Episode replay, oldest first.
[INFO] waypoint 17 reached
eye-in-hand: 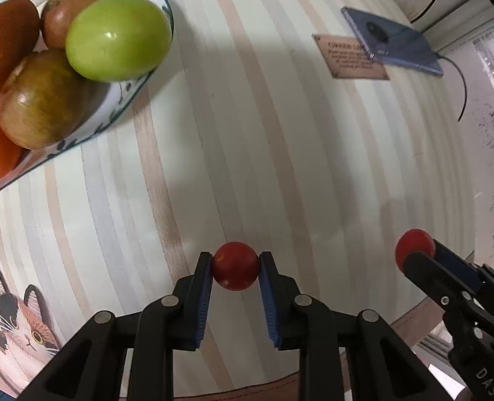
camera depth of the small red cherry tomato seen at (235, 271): 11 centimeters.
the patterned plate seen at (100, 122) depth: 11 centimeters.
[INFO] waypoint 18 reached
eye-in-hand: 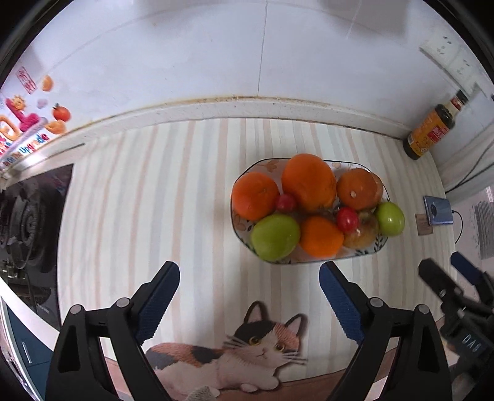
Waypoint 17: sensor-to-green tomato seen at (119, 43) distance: 7 centimeters.
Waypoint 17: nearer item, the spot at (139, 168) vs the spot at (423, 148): The spot at (139, 168).
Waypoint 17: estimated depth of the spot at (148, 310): 7 centimeters.
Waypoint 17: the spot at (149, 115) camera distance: 13 centimeters.
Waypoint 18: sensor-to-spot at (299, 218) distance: 24 centimeters.
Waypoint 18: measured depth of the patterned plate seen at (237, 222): 25 centimeters.
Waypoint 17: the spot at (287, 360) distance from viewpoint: 14 centimeters.
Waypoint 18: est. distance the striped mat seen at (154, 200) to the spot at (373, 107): 47 centimeters.
